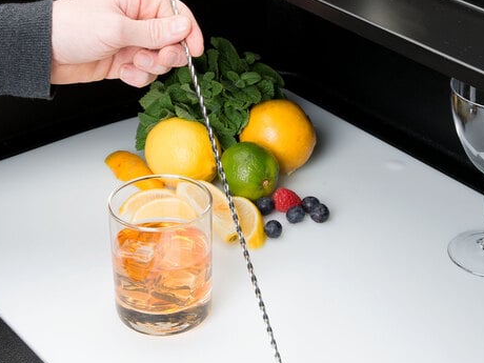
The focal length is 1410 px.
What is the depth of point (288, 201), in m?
1.266
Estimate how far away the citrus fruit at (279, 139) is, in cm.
131.4
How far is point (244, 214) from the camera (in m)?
1.234
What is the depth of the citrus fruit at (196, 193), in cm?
115.2
